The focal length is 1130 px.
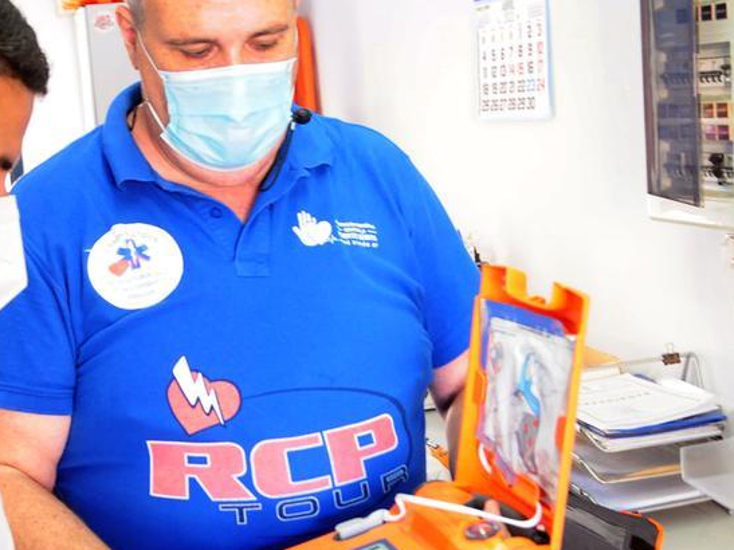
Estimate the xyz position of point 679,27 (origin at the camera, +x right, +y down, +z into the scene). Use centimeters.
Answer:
(51, -40, 189)

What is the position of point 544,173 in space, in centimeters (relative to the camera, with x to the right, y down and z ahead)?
(42, -24, 274)

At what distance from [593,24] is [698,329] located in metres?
0.70

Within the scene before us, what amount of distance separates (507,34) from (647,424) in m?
1.22

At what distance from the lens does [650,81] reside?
2.03 meters

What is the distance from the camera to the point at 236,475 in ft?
4.57

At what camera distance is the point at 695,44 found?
6.06ft

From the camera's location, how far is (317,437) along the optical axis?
1.42 m

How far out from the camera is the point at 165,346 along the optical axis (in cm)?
139

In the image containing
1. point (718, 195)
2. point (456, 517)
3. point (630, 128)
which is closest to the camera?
point (456, 517)

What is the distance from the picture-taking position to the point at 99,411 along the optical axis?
1.39 metres

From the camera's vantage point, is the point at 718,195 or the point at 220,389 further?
the point at 718,195

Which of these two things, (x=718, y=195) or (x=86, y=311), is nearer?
(x=86, y=311)

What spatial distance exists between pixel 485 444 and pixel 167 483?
0.40m

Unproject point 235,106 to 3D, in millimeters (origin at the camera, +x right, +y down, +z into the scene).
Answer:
(-174, -221, 1484)

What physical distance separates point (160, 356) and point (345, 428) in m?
0.25

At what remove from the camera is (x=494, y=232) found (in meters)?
3.07

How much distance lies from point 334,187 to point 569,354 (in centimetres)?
47

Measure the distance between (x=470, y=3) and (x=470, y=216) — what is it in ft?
1.92

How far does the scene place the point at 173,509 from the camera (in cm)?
139

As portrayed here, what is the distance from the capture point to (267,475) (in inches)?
55.1

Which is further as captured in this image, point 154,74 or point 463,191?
point 463,191

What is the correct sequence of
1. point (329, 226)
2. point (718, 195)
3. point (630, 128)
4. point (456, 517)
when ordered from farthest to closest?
1. point (630, 128)
2. point (718, 195)
3. point (329, 226)
4. point (456, 517)
